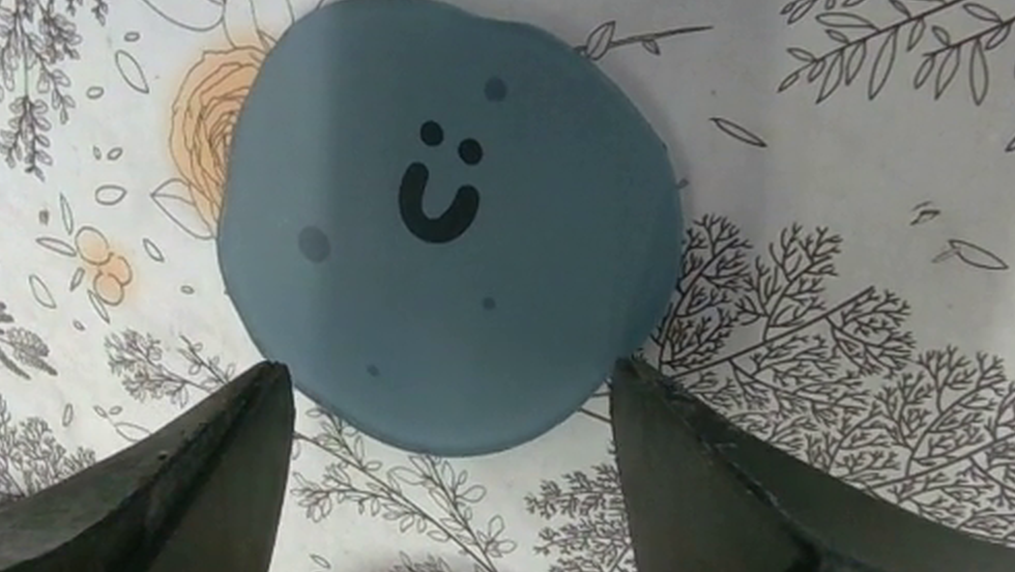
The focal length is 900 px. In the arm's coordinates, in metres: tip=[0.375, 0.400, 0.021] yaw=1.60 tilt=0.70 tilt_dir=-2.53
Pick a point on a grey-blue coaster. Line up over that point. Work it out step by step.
Grey-blue coaster: pixel (450, 245)
Spot straight below the gripper: (485, 350)
Gap right in the picture ≈ -0.005 m
Gap up in the picture ≈ 0.019 m
Picture right, in the arm's axes = (cos(yaw), sin(yaw)) = (cos(1.60), sin(1.60)) = (-0.029, 1.000)
Picture up, in the arm's axes = (-sin(yaw), cos(yaw)) = (-1.000, -0.029)
Move = gap right × picture right + gap up × picture up = -0.005 × (-0.029, 1.000) + 0.019 × (-1.000, -0.029) = (-0.019, -0.006) m
New position = tip + move = (0.375, 0.400) + (-0.019, -0.006) = (0.356, 0.394) m
Distance to move = √((-0.019)² + (-0.006)²) = 0.01992 m
Lined up already (within 0.02 m)? 0.01992 < 0.02, so yes
